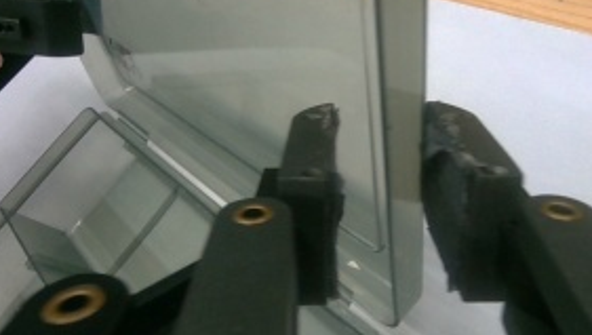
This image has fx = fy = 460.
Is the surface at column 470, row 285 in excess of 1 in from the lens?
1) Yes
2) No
1)

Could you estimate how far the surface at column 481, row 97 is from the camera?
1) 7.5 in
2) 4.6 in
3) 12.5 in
1)

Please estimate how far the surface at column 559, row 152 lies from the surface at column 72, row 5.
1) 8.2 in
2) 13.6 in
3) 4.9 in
1)

